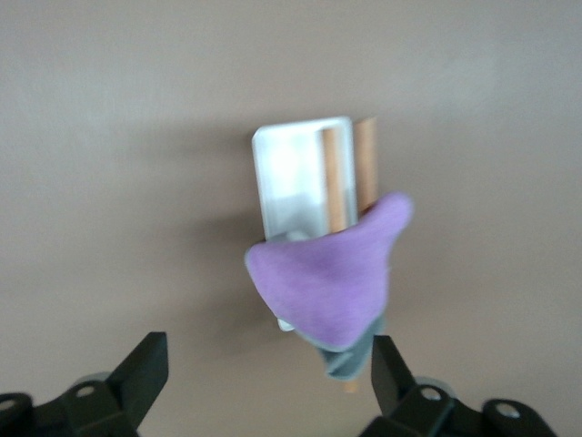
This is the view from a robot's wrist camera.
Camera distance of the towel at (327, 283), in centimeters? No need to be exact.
Around 29 centimeters
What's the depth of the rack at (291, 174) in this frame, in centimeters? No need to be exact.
Around 38 centimeters
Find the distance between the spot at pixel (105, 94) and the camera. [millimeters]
Around 323 millimeters
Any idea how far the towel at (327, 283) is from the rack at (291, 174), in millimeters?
Around 139 millimeters
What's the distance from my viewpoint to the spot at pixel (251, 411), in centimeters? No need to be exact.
Around 46 centimeters
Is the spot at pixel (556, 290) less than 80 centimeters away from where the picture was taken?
Yes
